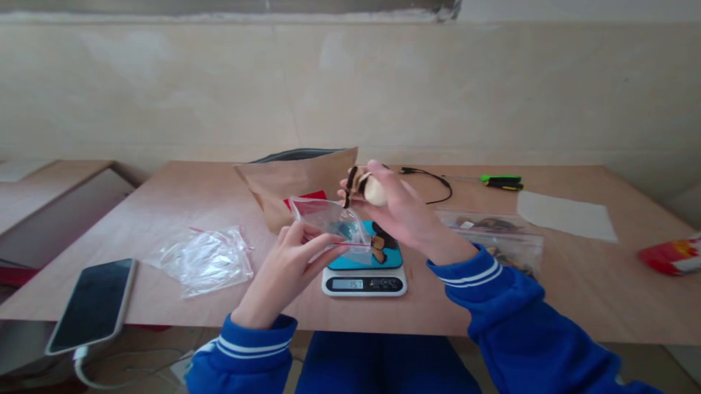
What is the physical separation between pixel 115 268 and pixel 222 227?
0.18 meters

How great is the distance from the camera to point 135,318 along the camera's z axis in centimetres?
33.1

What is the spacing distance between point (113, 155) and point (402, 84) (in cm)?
82.8

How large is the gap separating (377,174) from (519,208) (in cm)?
45.8

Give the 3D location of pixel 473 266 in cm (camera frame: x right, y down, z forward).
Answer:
(11.5, 8.6, 21.3)

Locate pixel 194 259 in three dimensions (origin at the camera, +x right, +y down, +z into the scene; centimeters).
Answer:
(-28.0, 14.9, 40.9)

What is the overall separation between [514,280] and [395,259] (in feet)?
0.61

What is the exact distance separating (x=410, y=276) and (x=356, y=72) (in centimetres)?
52.7

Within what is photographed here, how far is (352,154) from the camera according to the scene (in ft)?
1.13

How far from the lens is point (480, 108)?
0.53 metres

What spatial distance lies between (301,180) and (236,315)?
0.23m

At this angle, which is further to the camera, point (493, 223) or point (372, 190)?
point (493, 223)

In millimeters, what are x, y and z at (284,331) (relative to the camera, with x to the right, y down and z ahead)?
(-69, 185, 231)

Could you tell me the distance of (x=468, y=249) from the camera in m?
0.22

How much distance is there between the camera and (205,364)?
204mm

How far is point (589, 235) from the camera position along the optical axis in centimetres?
45.5

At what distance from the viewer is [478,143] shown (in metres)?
0.57

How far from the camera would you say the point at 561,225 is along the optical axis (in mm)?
475

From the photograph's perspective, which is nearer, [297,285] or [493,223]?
[297,285]

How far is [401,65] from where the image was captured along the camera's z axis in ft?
1.57
